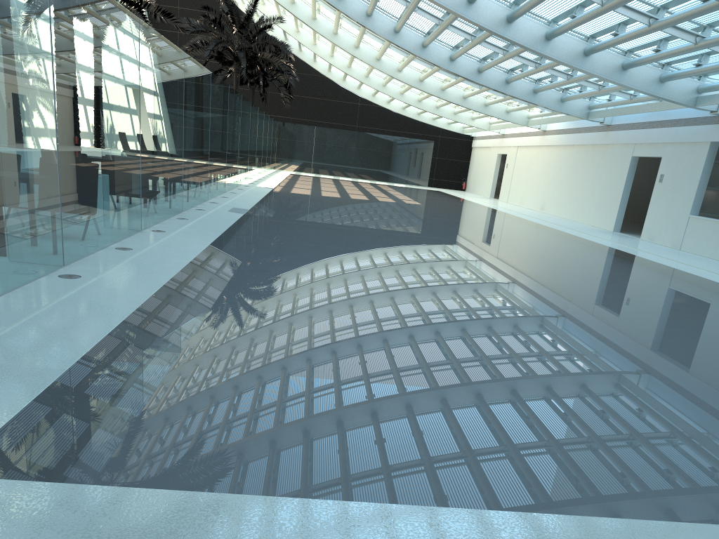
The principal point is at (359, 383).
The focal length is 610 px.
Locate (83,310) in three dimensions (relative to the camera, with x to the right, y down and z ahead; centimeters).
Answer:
(-215, -57, 478)

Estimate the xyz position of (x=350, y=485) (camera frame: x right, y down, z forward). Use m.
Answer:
(-0.04, 0.46, 2.75)

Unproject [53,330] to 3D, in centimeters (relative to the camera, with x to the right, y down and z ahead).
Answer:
(-212, -36, 424)

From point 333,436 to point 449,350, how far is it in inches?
79.6

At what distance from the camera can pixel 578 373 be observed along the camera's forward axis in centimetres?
477

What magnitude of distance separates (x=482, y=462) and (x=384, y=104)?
37032 millimetres

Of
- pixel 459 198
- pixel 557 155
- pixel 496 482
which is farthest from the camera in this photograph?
pixel 459 198

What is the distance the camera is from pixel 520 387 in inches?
169

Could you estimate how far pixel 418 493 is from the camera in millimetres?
2757

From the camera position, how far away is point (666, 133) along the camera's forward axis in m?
16.8

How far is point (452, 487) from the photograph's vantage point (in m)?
2.84

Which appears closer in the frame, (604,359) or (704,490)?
(704,490)

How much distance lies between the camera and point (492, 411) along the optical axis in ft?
12.5

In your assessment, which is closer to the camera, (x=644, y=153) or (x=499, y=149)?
(x=644, y=153)

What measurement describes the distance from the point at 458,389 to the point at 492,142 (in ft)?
108

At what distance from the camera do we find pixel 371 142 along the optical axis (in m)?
36.1

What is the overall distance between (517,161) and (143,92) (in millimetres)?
24340

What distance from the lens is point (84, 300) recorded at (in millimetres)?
5033

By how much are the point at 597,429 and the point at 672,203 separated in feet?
49.9

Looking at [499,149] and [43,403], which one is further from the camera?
[499,149]

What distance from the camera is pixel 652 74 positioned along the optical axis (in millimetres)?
13970

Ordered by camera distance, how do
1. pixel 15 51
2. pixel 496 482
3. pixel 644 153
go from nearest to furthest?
pixel 496 482, pixel 15 51, pixel 644 153

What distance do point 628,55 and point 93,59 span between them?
1231 cm
